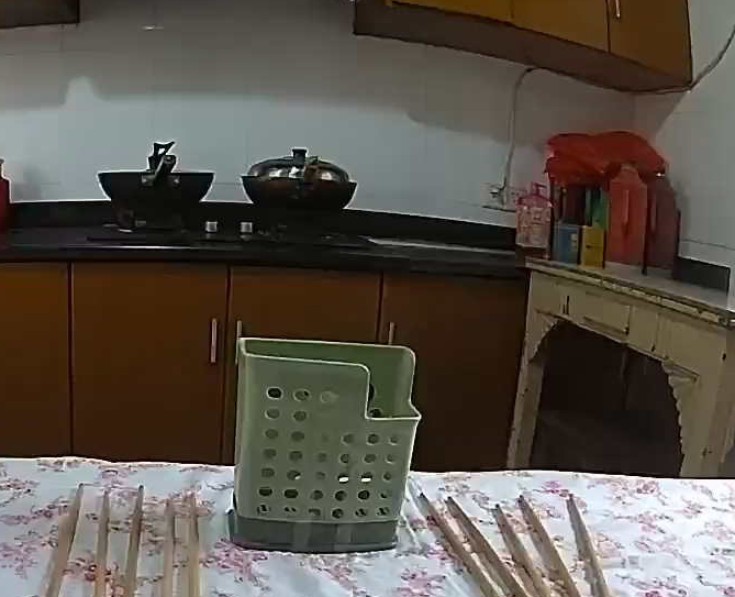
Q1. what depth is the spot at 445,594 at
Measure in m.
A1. Around 0.43 metres.

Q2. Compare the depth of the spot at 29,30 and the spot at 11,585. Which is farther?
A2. The spot at 29,30.

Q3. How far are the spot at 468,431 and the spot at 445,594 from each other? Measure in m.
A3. Around 1.41 metres.

